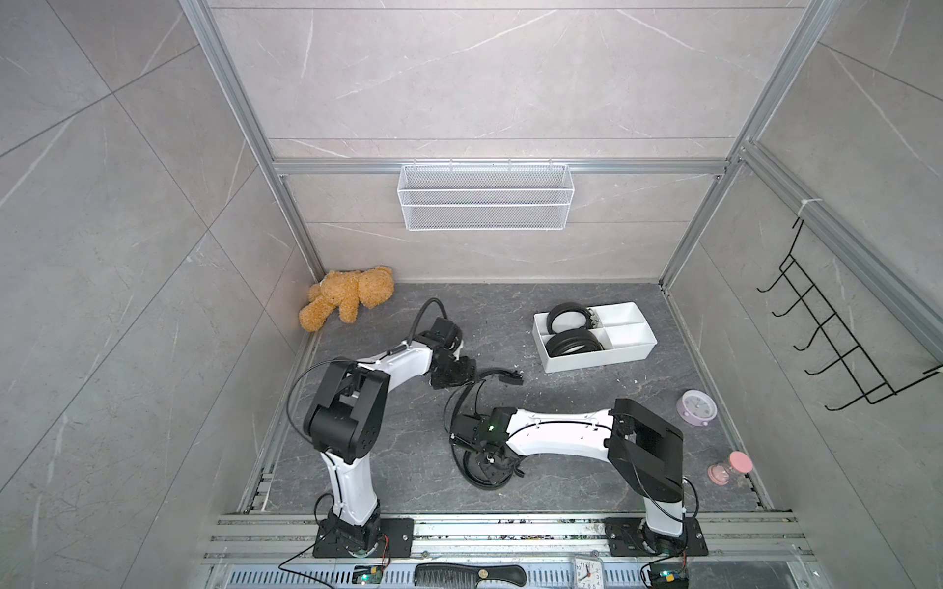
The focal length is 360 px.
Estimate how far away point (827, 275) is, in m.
0.71
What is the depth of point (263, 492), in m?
0.83
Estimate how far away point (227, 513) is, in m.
0.81
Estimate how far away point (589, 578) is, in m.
0.69
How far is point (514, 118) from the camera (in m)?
0.86
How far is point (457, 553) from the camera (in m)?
0.75
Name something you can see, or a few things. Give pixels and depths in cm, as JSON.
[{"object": "black belt with silver buckle", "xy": [564, 307], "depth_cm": 103.0}, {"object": "black belt with dark buckle", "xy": [565, 341], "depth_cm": 93.9}, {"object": "small white clock", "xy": [588, 573], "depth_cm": 69.6}, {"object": "brown teddy bear", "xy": [344, 290], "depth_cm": 107.8}, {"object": "black wire hook rack", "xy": [812, 311], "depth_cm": 72.8}, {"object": "white wire mesh basket", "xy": [428, 202], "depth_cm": 95.6}]
